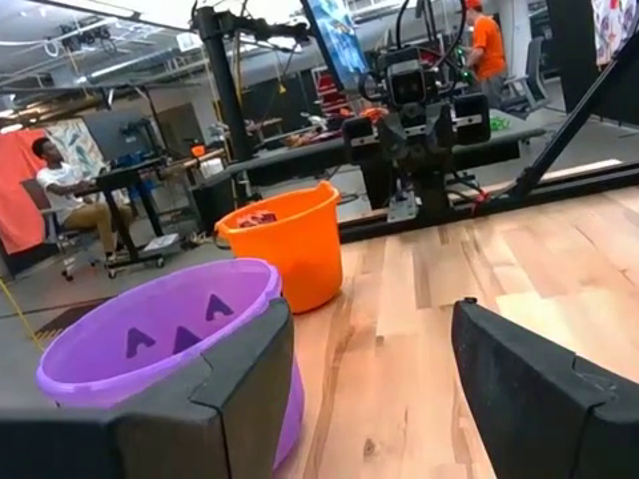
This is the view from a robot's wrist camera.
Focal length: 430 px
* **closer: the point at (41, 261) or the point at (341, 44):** The point at (341, 44).
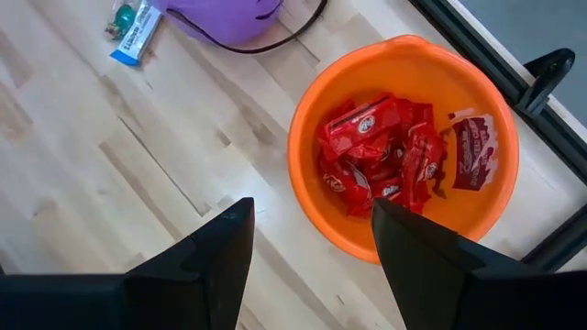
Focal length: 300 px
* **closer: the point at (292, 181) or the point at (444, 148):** The point at (292, 181).
